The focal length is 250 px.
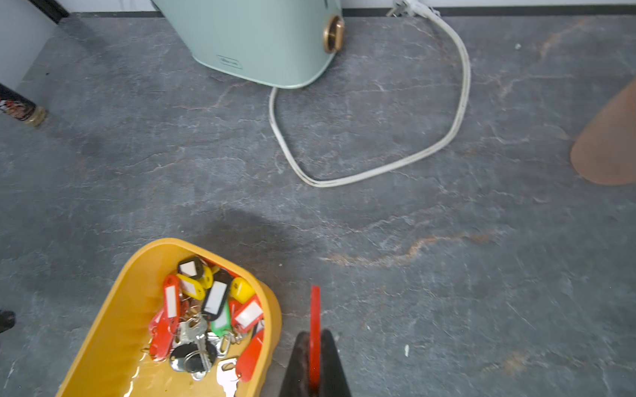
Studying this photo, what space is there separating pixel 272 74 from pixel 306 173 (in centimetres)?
12.7

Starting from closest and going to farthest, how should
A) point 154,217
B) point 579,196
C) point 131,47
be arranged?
point 579,196
point 154,217
point 131,47

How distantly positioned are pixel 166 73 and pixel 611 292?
0.602 m

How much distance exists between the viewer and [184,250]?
253 millimetres

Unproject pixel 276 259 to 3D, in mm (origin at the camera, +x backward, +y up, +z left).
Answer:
(-282, -63, 46)

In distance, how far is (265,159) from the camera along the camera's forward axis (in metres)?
0.324

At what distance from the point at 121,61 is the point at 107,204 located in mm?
267

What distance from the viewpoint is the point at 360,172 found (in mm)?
294

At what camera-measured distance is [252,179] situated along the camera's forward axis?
0.318 metres

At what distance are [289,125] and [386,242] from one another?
0.609 feet

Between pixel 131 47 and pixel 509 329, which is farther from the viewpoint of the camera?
pixel 131 47

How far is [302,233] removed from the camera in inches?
11.21

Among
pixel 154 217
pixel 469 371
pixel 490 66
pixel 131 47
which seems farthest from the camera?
pixel 131 47

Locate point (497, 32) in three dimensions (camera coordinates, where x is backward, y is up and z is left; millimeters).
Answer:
(-314, 193, -223)

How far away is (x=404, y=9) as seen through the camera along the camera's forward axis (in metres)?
0.354

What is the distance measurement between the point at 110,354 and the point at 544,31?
58.1cm

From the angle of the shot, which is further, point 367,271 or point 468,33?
point 468,33

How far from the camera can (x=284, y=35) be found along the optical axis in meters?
0.263

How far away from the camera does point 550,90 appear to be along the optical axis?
27.9cm

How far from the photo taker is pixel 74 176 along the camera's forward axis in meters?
0.382

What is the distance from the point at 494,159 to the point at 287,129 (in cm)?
24.0

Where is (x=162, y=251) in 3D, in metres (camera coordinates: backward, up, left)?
(-0.252, -0.049, 0.157)

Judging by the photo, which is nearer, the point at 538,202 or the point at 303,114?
the point at 538,202
